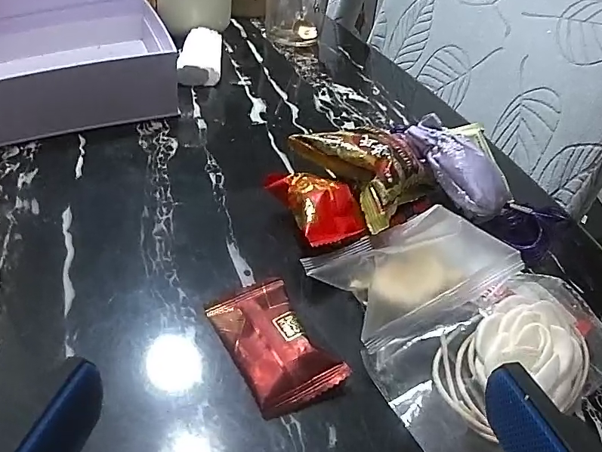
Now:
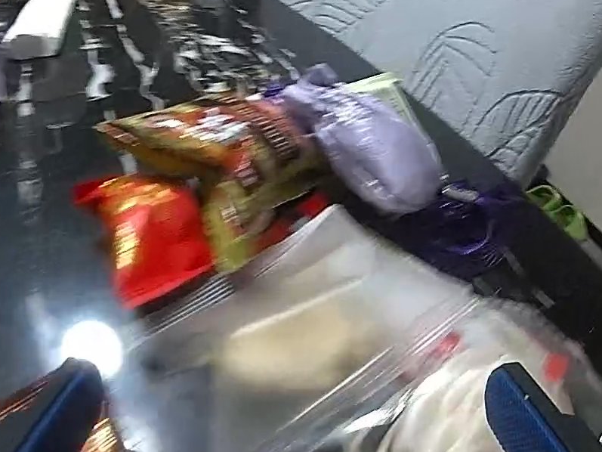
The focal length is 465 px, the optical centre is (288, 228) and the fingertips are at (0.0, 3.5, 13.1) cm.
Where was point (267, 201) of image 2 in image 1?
[398, 196]
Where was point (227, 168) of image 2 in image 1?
[377, 171]
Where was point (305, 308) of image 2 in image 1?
[416, 260]
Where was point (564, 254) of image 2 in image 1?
[599, 266]
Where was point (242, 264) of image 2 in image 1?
[379, 231]
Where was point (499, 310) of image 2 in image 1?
[540, 280]
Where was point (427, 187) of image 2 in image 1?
[497, 199]
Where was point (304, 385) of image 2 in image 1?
[414, 301]
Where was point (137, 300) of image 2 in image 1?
[316, 243]
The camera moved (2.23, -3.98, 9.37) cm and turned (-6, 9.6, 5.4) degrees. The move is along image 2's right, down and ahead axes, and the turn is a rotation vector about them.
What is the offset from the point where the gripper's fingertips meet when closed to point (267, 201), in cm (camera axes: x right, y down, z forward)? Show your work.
In image 1: (398, 196)
Lens distortion: small
Corrected for the turn = (398, 196) rotated by (6, -9.6, -5.4) degrees = (313, 141)
Disparity in y = 141 - 201 = -60 px
Pixels from centre = 141 - 228 = -87 px
Depth = (focal length * move down - pixels from centre * move ahead) / disparity = (465 * (-3.98) - (-87) * 9.37) / (-60) = (-1850.7 - (-815.19)) / (-60) = -1035.51 / (-60) = 17.3 cm
Right of the camera = (x - centre x) * depth / focal length = (267 - 288) * 17.3 / 465 = -0.8 cm
Down from the camera = (y - centre y) * depth / focal length = (201 - 228) * 17.3 / 465 = -1.0 cm
Offset = (right, down, depth) - fingertips = (-0.8, -1.0, 17.3) - (0.0, 3.5, 13.1) = (-0.8, -4.5, 4.2) cm
Between the fingers? no
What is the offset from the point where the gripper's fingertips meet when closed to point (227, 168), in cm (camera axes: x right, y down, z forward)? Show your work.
In image 1: (377, 171)
Lens distortion: small
Corrected for the turn = (377, 171) rotated by (6, -9.6, -5.4) degrees = (291, 118)
Disparity in x = 291 - 227 = 64 px
Pixels from centre = 291 - 288 = 3 px
Depth = (focal length * move right - pixels from centre * move ahead) / disparity = (465 * 2.23 - 3 * 9.37) / 64 = (1036.95 - 28.11) / 64 = 1008.84 / 64 = 15.8 cm
Right of the camera = (x - centre x) * depth / focal length = (227 - 288) * 15.8 / 465 = -2.1 cm
Down from the camera = (y - centre y) * depth / focal length = (168 - 228) * 15.8 / 465 = -2.0 cm
Offset = (right, down, depth) - fingertips = (-2.1, -2.0, 15.8) - (0.0, 3.5, 13.1) = (-2.1, -5.5, 2.7) cm
Between the fingers? no
